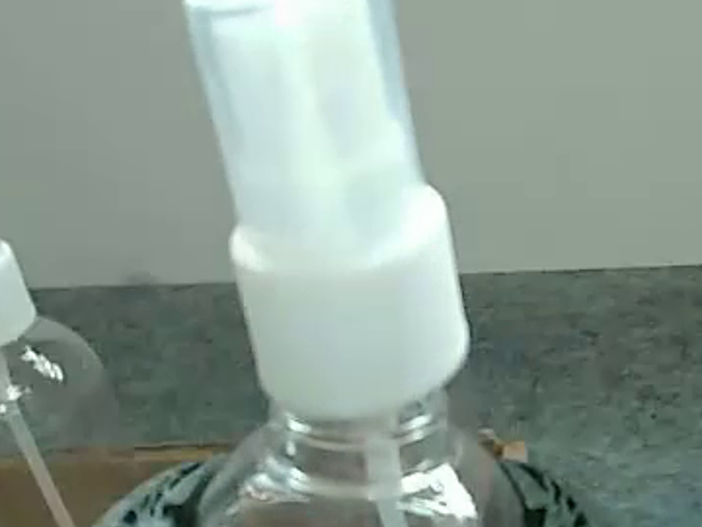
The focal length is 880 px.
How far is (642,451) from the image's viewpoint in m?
0.271

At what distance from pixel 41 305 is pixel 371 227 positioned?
0.368 metres

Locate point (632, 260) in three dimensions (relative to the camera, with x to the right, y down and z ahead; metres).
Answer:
(0.122, -0.001, 0.376)

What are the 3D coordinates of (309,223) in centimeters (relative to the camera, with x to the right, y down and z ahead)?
(-0.4, -0.4, 8.4)

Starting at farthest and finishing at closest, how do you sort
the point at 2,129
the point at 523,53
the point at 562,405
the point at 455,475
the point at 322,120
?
the point at 2,129 → the point at 523,53 → the point at 562,405 → the point at 455,475 → the point at 322,120

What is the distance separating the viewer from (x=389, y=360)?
9.1 centimetres

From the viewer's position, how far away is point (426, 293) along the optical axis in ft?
0.296

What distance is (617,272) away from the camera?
371mm

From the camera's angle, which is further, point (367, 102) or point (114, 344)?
point (114, 344)

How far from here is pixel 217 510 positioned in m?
0.106

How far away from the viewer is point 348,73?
0.261 ft

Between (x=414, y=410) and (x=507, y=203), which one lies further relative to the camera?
(x=507, y=203)

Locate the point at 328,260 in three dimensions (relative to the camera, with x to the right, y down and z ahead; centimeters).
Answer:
(-0.2, 0.0, 8.5)

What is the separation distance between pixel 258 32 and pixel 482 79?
0.940 feet

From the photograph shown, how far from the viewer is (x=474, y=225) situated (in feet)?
1.253

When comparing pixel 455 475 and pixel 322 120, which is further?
pixel 455 475

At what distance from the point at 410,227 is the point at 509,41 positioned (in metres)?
0.275

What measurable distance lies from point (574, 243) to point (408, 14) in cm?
11.9

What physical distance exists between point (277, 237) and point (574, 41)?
282 mm

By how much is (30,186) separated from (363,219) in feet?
1.191

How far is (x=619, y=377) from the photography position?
0.306 meters

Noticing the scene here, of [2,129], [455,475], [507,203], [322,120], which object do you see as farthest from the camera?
[2,129]

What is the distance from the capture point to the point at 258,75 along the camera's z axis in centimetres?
7.9
